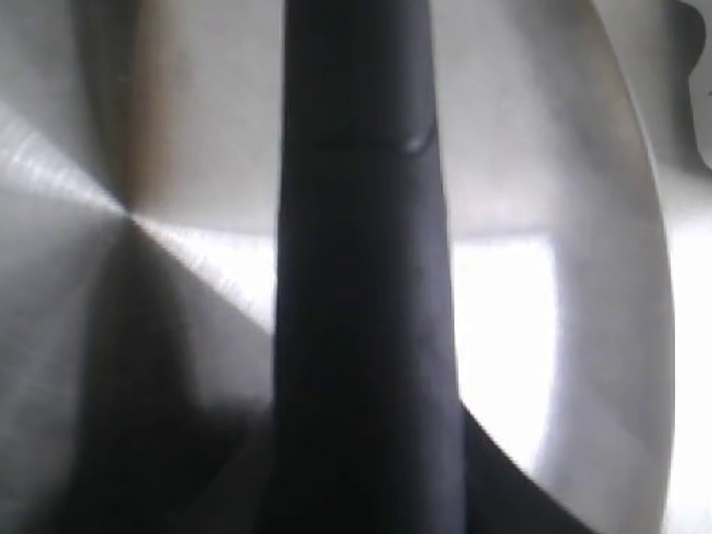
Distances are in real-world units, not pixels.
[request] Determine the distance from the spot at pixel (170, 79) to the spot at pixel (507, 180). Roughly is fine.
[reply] My estimate is 8 centimeters.
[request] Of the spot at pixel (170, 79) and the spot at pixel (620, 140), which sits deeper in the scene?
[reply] The spot at pixel (620, 140), it's more distant.
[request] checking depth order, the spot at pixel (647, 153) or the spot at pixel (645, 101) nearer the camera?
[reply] Pretty sure it's the spot at pixel (647, 153).
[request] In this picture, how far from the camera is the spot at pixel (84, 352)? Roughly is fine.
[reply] Looks like 11 centimeters.
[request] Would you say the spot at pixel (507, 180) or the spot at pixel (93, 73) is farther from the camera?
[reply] The spot at pixel (507, 180), by depth.
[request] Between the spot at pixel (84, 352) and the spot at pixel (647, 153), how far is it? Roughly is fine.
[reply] Around 15 centimeters.
